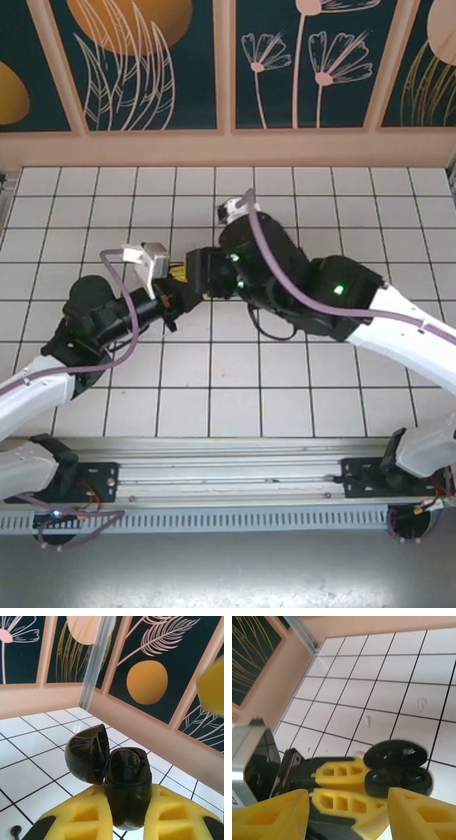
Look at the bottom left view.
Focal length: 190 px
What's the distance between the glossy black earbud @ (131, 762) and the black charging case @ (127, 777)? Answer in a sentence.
The straight-line distance between the glossy black earbud @ (131, 762) and the black charging case @ (127, 777) is 0.6 centimeters.
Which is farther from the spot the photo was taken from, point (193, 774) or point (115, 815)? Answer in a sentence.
As for point (193, 774) and point (115, 815), the farther away is point (193, 774).
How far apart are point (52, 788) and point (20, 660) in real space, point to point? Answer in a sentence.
The 3D distance between point (52, 788) and point (20, 660) comes to 39.9 centimeters.
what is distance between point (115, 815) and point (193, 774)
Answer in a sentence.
The estimated distance from point (193, 774) to point (115, 815) is 73.6 centimeters.
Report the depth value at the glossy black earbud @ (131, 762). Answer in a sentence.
From the viewpoint of this photo, the glossy black earbud @ (131, 762) is 7.6 centimeters away.
